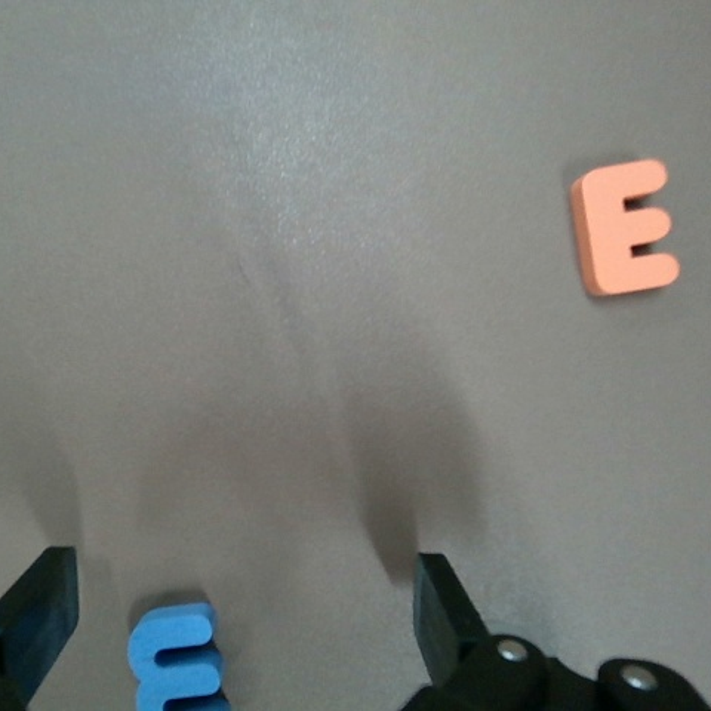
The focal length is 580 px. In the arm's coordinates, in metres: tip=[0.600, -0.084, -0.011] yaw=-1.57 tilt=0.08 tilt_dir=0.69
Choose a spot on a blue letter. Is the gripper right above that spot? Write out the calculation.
Blue letter: at (172, 662)
Spot straight below the gripper: (247, 578)
Error right in the picture ~ -0.020 m
Error up in the picture ~ -0.020 m
Picture right, in the arm's axes = (cos(yaw), sin(yaw)) = (cos(-1.57), sin(-1.57)) = (0.001, -1.000)
Picture up, in the arm's axes = (-sin(yaw), cos(yaw)) = (1.000, 0.001)
Move = error right * picture right + error up * picture up = -0.020 * (0.001, -1.000) + (-0.020) * (1.000, 0.001) = (-0.020, 0.020) m
Goal = tip + move = (0.600, -0.084) + (-0.020, 0.020) = (0.580, -0.064) m
Length of the move = sqrt((-0.020)**2 + 0.020**2) = 0.028 m
Lined up (within 0.02 m)? 0.028 >= 0.02, so no
